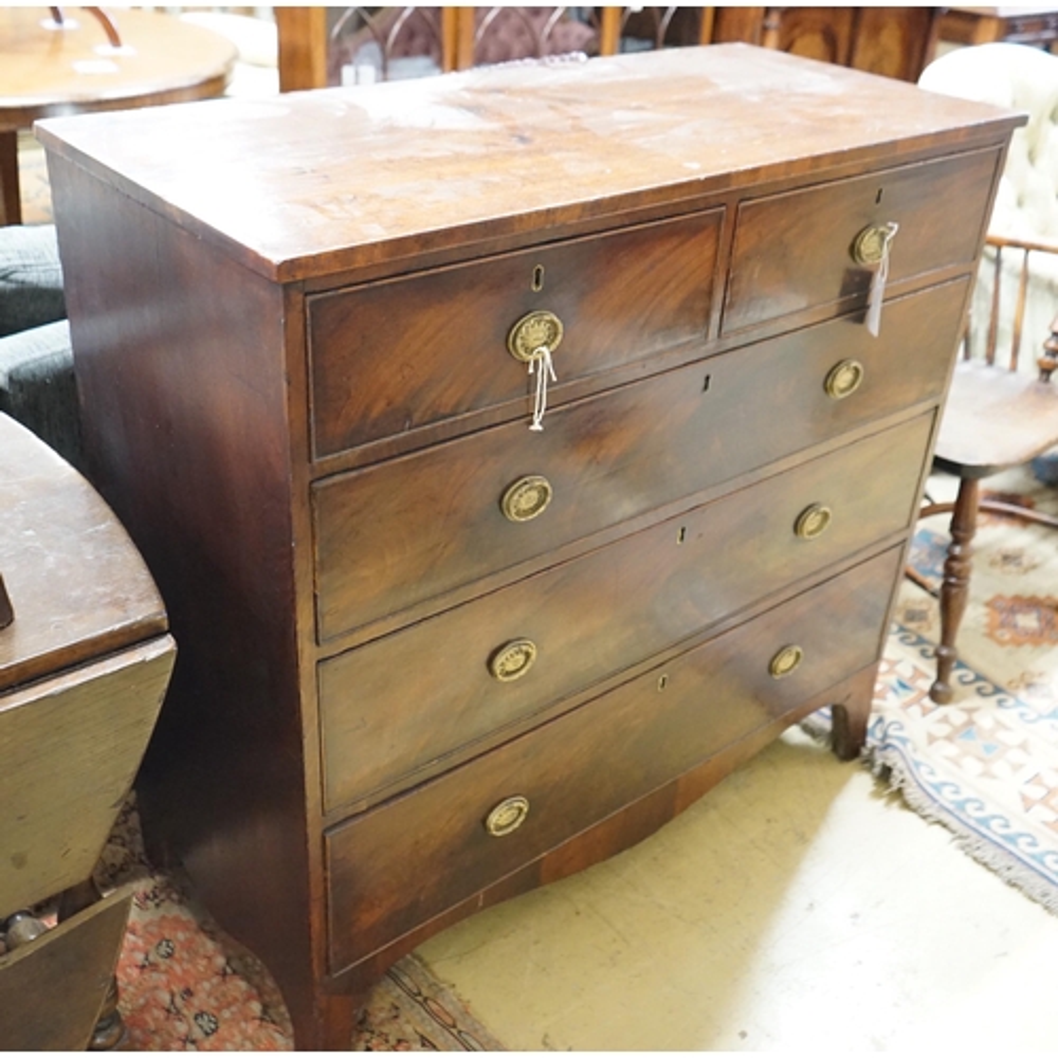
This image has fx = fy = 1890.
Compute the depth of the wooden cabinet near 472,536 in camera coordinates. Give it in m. Looks like 1.884 m.
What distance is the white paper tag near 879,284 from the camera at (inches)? Close to 83.2 in.
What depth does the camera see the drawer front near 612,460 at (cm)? Looks like 197.1 cm.
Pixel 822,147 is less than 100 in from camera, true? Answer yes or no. yes
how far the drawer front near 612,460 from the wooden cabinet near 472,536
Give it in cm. I'd say 18.5 cm.
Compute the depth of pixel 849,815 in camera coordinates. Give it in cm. It's roughly 253.5 cm from the lens.
